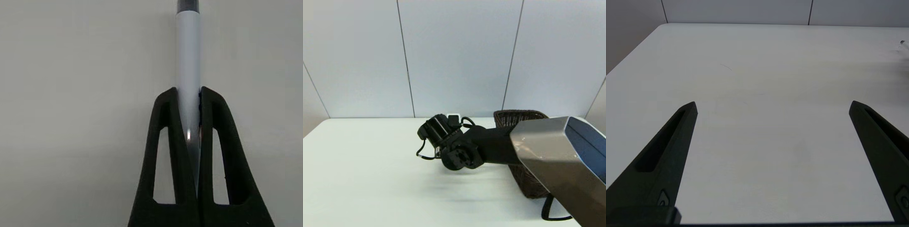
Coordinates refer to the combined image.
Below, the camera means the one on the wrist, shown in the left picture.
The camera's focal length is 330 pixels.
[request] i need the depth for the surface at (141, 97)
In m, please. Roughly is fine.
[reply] approx. 0.17 metres
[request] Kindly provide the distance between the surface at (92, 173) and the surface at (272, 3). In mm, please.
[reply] approx. 132 millimetres
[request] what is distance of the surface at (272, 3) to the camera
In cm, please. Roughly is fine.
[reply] approx. 18 centimetres
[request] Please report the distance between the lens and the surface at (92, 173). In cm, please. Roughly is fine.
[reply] approx. 16 centimetres
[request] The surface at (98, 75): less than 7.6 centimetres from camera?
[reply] no
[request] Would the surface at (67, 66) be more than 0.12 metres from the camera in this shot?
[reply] yes
